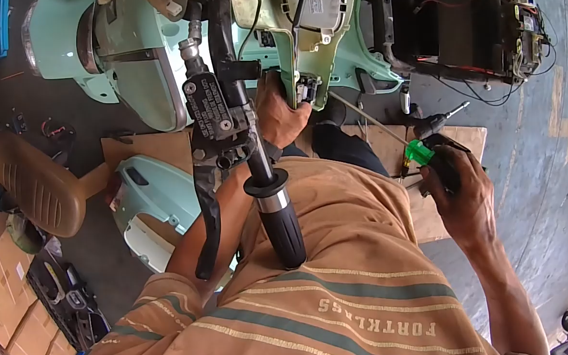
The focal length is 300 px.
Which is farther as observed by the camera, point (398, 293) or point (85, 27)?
point (85, 27)

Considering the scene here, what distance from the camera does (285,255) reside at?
32.2 cm

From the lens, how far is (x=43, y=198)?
2.849ft

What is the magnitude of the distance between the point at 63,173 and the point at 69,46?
0.691 metres

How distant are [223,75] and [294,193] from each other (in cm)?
26.1

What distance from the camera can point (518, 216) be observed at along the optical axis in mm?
1895

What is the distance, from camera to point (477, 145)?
149.0cm

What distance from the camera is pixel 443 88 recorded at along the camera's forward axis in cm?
136.3

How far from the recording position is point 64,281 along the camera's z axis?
1588 millimetres

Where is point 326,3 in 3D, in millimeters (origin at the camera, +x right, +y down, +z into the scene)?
(66, -259, 387)

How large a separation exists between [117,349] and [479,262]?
396 millimetres

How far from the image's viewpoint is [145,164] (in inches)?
49.21

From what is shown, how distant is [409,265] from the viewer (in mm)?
288

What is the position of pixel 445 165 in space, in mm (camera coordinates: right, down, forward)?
(211, -13, 348)

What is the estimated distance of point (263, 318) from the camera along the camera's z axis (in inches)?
8.61

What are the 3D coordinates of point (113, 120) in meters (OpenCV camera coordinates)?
(-0.832, -0.275, 1.270)

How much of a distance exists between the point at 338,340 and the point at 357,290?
86 mm

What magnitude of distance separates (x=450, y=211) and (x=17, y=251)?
2113 mm

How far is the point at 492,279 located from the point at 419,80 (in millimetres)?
1300
